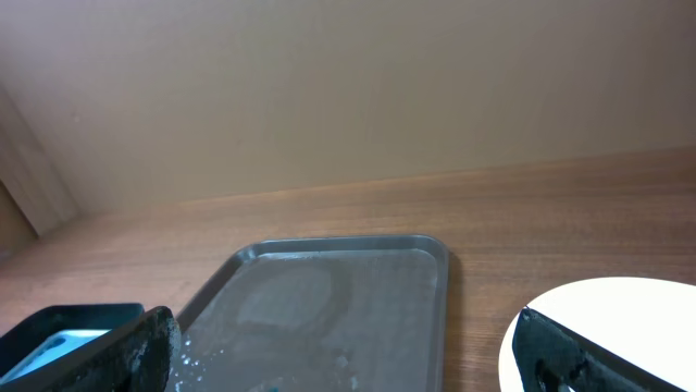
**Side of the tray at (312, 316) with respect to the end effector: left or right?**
left

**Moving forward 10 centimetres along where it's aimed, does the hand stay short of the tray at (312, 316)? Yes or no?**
yes

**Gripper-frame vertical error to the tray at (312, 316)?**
down by 19.8 centimetres

